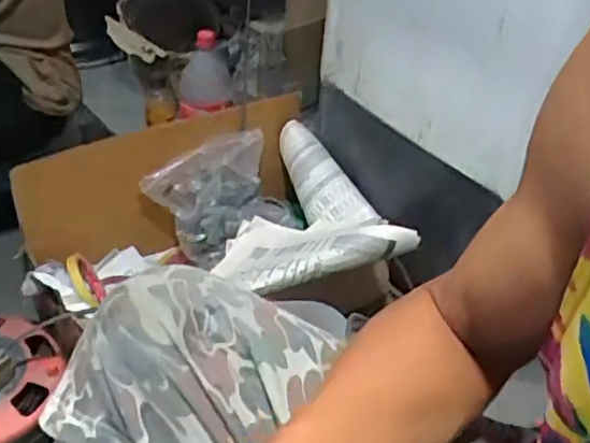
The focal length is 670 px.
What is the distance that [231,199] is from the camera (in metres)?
0.997

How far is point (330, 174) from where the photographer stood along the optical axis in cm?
99.4

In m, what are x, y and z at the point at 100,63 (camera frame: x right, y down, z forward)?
(-0.437, -0.354, 1.512)

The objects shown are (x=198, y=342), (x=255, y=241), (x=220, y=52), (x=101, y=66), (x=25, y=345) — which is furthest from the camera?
(x=101, y=66)

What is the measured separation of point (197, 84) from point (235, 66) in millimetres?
93

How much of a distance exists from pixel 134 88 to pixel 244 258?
0.839 meters

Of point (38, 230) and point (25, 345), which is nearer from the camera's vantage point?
point (25, 345)

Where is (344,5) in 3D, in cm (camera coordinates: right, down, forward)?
(6.4, -27.9, 86.4)

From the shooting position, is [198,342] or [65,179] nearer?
[198,342]

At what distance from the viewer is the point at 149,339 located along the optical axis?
0.439 meters

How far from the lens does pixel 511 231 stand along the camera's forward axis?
333 millimetres

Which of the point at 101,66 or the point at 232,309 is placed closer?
the point at 232,309

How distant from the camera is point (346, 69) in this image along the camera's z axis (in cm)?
88.8

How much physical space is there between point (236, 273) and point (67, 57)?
382mm

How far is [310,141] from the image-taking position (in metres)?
1.024

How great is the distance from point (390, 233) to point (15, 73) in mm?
507

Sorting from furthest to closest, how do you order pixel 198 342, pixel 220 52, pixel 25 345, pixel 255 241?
1. pixel 220 52
2. pixel 255 241
3. pixel 25 345
4. pixel 198 342

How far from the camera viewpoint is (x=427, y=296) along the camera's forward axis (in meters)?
0.430

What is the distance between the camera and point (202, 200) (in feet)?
3.095

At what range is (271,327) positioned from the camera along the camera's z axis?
1.527ft

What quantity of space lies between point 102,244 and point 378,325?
0.718 m

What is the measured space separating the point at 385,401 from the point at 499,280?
0.093 meters

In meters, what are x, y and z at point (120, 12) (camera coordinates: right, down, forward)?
(-0.344, -0.413, 1.326)
